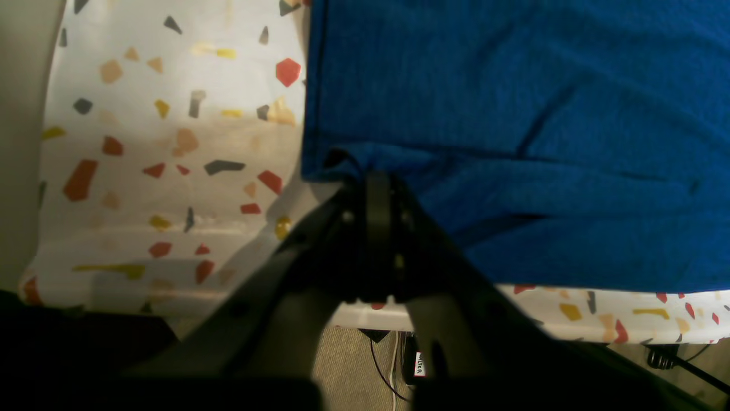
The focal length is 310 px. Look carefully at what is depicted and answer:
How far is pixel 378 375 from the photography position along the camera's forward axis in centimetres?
97.2

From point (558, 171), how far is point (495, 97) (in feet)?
0.18

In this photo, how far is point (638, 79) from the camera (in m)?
0.20

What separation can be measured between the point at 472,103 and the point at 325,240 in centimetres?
13.7

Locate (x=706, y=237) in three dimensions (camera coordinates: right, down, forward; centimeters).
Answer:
(22.4, 1.9, 20.3)

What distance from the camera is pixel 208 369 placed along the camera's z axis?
2.02 inches

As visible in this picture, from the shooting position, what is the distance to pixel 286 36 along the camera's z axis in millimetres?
165

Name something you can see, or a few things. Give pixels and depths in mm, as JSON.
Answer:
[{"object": "t-shirt", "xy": [512, 113], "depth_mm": 184}]

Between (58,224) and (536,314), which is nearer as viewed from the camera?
(58,224)

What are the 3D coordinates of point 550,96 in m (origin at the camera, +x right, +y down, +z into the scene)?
(0.109, -0.068, 0.186)

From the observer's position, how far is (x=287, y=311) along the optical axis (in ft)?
0.23

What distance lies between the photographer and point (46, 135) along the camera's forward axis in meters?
0.14

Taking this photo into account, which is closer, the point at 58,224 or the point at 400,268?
the point at 400,268

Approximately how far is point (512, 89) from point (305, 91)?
0.396ft

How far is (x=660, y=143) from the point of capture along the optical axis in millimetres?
191

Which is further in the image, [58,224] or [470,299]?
[58,224]

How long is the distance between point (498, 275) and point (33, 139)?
0.822ft

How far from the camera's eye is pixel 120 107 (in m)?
0.15
